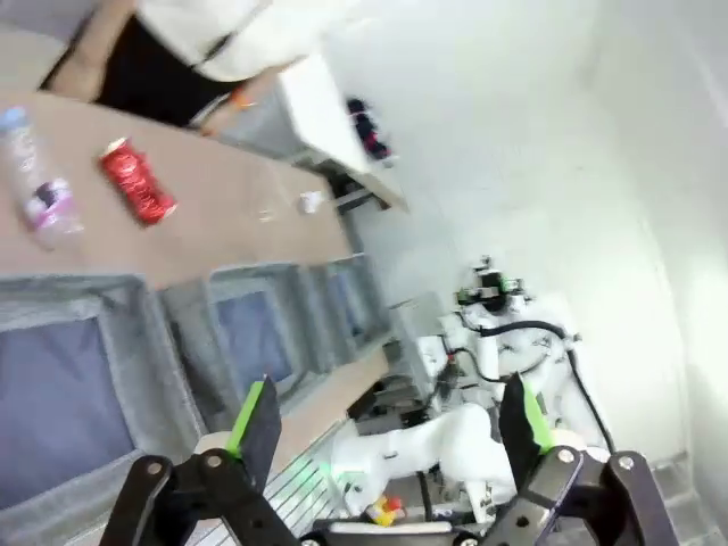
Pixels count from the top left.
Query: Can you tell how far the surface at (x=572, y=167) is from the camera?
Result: Approx. 3.32 m
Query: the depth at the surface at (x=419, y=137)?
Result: Approx. 3.73 m
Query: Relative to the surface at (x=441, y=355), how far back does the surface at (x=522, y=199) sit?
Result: Approx. 1.36 m
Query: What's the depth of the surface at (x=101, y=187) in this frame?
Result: Approx. 0.45 m
